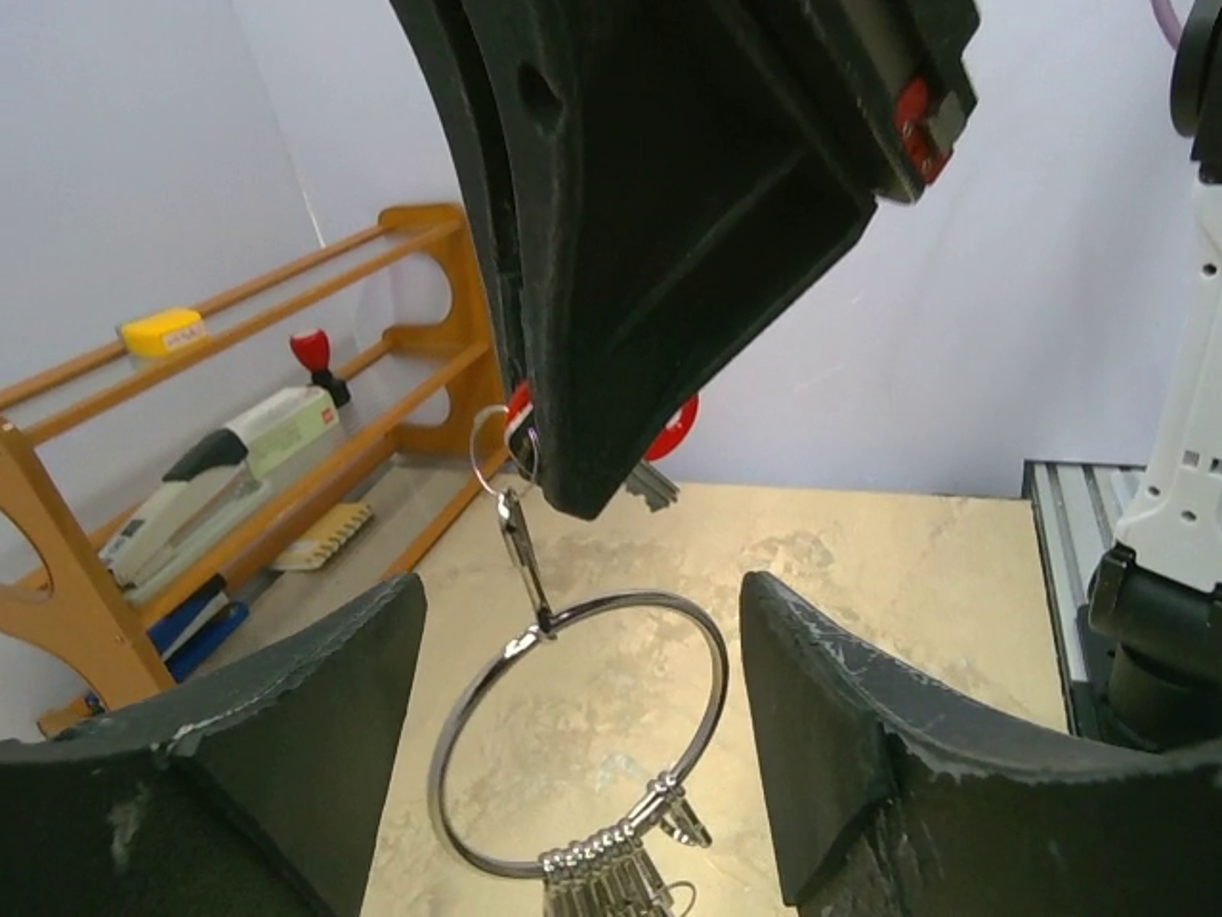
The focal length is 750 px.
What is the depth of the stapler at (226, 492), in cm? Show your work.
Physical size ~ 6.5 cm
Opposite edges: (191, 449), (246, 517)
Size in the image = sqrt((246 - 191)**2 + (517 - 449)**2) = 87 px
Distance from the camera = focal length * physical size / size in the image = 750 * 6.5 / 87 = 56.0 cm
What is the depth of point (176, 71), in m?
0.676
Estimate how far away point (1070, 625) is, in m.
0.535
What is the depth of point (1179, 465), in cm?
33.8
